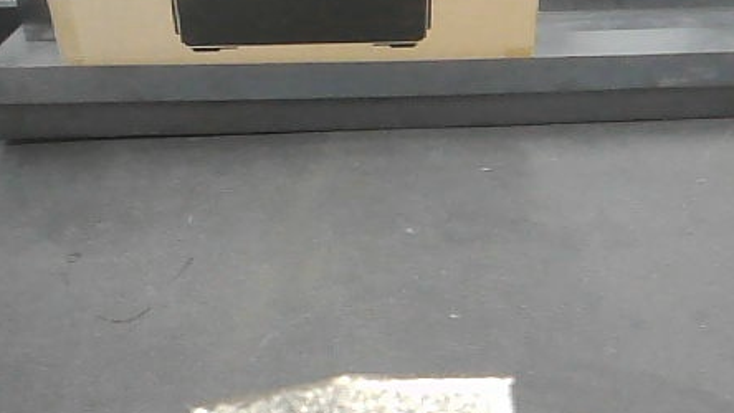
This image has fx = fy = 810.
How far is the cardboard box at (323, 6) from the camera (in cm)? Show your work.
Real size ≈ 46.3 cm
Edge pixels: (50, 6), (536, 6)
Size in the image = 536 - 50 = 486 px
Depth = focal length × real size / size in the image = 810 × 46.3 / 486 = 77.2 cm
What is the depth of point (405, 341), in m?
0.626
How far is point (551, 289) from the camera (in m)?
0.676
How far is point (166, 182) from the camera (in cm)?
77.9
